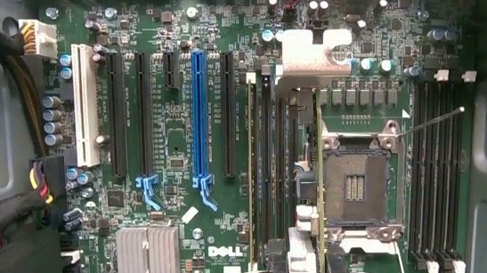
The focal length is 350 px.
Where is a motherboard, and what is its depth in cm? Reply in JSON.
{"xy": [197, 161], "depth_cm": 25.8}
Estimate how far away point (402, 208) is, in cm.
27.2
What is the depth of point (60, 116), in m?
0.256
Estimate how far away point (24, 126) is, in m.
0.245
